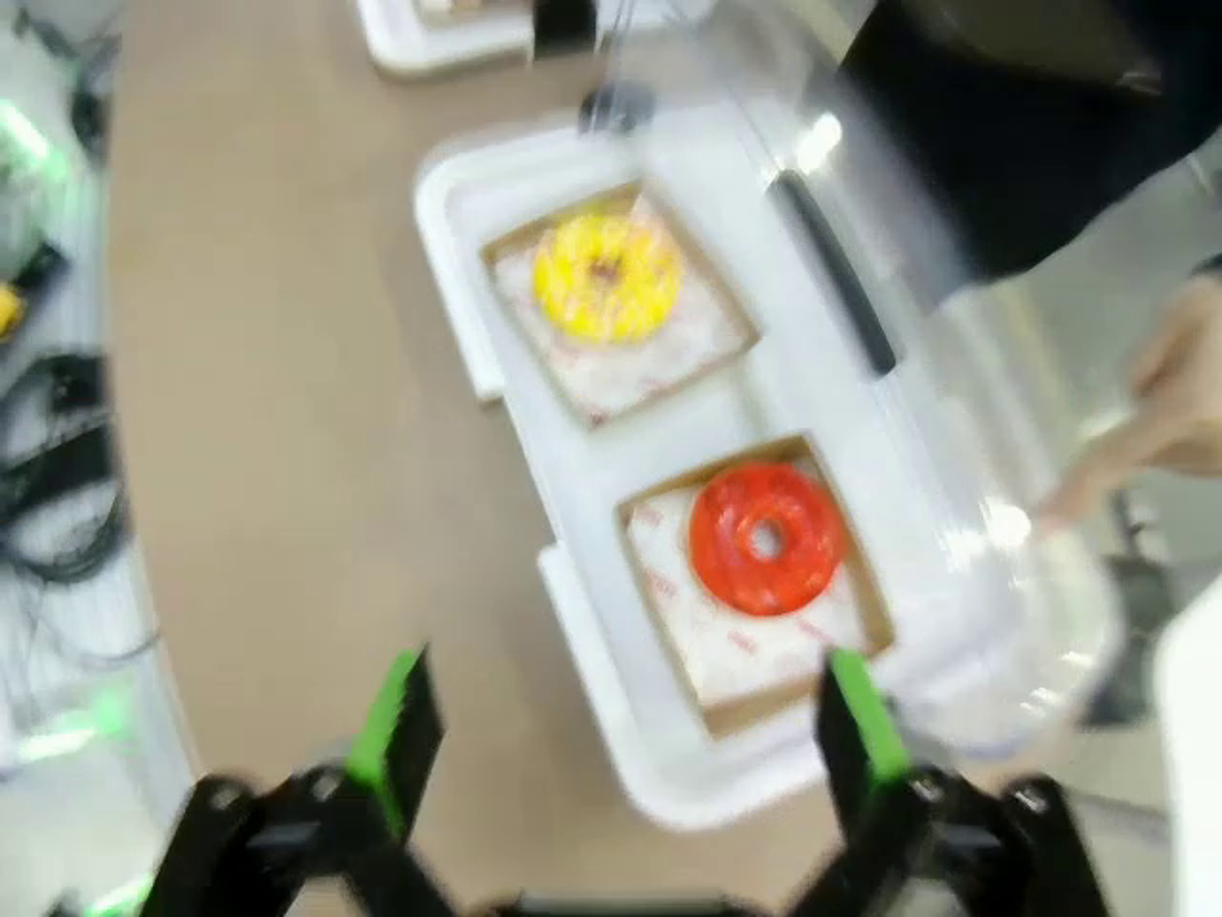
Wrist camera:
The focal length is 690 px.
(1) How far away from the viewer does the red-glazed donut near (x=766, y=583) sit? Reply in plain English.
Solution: Around 38.6 centimetres.
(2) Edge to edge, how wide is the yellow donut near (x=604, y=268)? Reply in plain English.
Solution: The yellow donut near (x=604, y=268): about 9.2 centimetres.
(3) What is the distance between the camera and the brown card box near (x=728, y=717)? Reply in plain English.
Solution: Its depth is about 38.0 centimetres.
